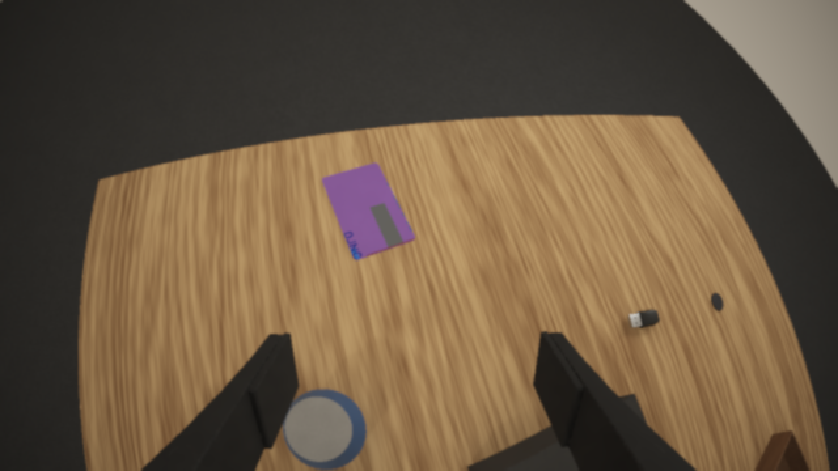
how much further forward from the jaw tips to the card
I need it in cm. Answer in JSON.
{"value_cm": 23.2}

Identify whether the coin is left or right of the gripper in the image. Answer in JSON.
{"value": "right"}

What is the distance that the fingertips are from point [208, 346]? I need it in cm. Answer in JSON.
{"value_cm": 22.1}

For the fingers to point straight at the bottle, how much horizontal and vertical travel is needed? I need it in cm. Answer in JSON. Count right and up as positive.
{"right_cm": -4.0, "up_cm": -6.4}

